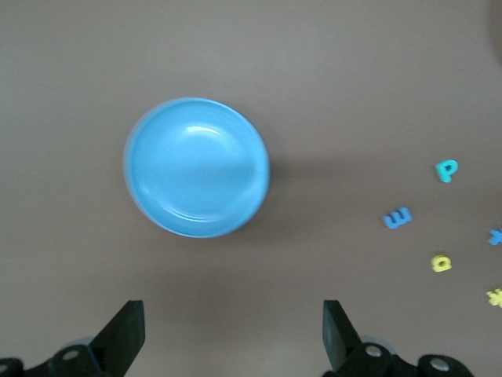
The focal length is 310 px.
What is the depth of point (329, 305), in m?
0.149
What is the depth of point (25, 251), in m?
0.481
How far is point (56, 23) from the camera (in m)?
0.397
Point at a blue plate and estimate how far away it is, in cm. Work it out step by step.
Pixel: (196, 159)
Edges: (124, 168), (268, 168)
Span in pixels = 268 − 124 = 144 px
Real span ≈ 20.0 cm
Depth = focal length × real span ÷ span in pixels = 310 × 20.0 ÷ 144 = 43.1 cm
